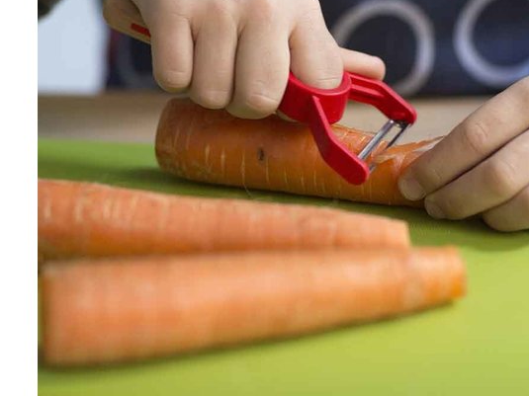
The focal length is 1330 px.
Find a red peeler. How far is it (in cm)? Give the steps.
Position in the image: (308, 103)
Opposite edges: (107, 8), (395, 141)
Span in pixels = sqrt((395 - 107)**2 + (141 - 8)**2) = 317 px
Actual span ~ 12.4 cm
Depth = focal length * actual span / span in pixels = 1330 * 12.4 / 317 = 52.0 cm
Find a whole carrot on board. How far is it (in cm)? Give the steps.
Position in the image: (230, 297)
Opposite edges: (44, 318), (462, 274)
Span in pixels = sqrt((462 - 44)**2 + (318 - 274)**2) = 420 px
Actual span ~ 14.3 cm
Depth = focal length * actual span / span in pixels = 1330 * 14.3 / 420 = 45.3 cm
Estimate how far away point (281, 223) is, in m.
0.490
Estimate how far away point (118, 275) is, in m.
0.446
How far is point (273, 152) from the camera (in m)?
0.564
